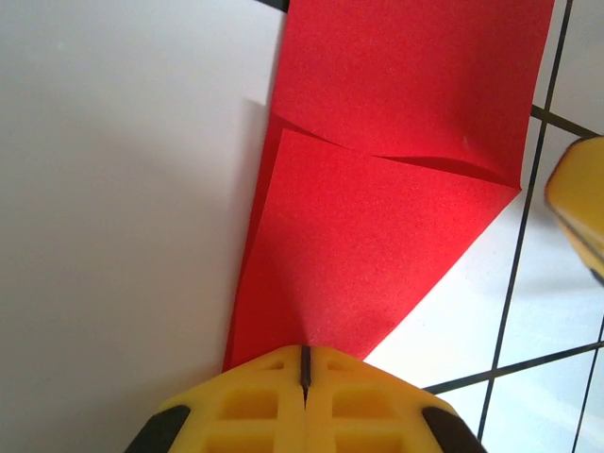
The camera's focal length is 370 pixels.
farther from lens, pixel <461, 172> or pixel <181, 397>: pixel <461, 172>
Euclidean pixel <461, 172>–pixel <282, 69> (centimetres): 6.7
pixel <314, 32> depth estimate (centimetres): 8.2
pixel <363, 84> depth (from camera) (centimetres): 9.1
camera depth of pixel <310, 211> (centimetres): 8.8
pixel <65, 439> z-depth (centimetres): 6.9
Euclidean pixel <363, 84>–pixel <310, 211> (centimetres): 3.4
